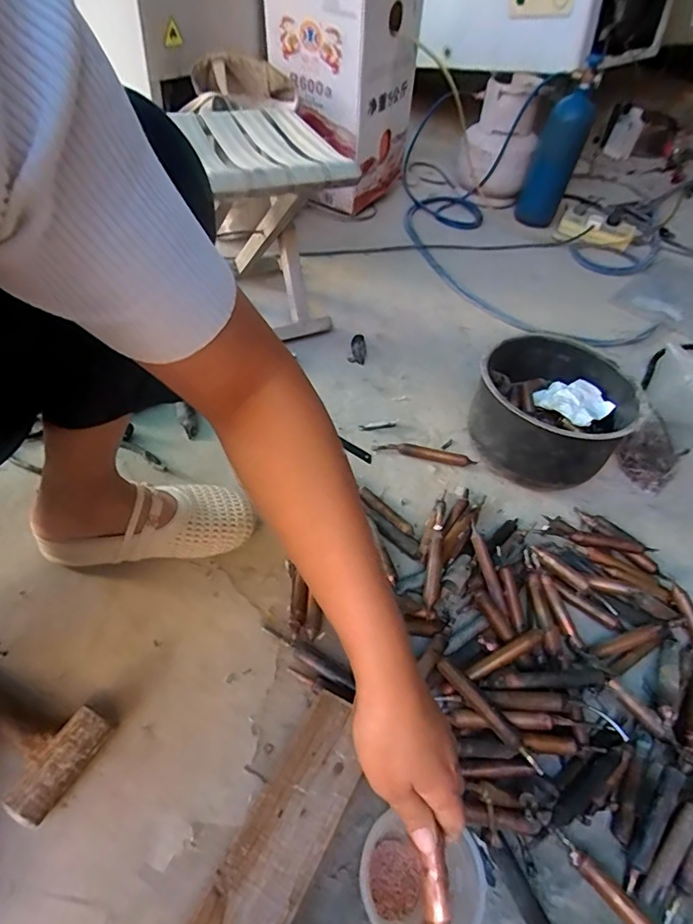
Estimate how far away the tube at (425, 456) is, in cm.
78.8
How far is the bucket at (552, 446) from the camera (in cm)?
78.1
